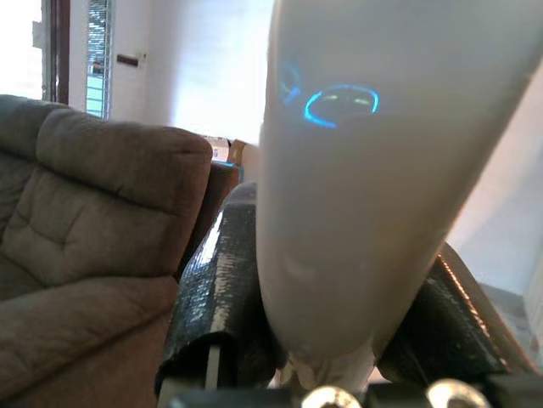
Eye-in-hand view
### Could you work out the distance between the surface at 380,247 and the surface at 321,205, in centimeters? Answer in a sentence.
The surface at 380,247 and the surface at 321,205 are 1.5 centimeters apart.

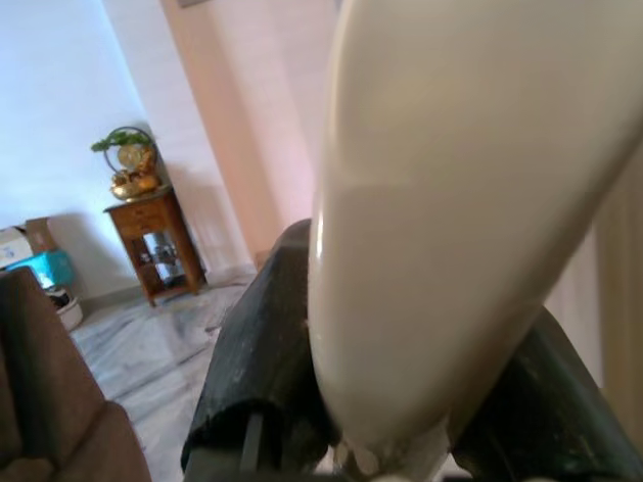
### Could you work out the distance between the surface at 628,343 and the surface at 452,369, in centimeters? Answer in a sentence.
The surface at 628,343 and the surface at 452,369 are 100.4 centimeters apart.

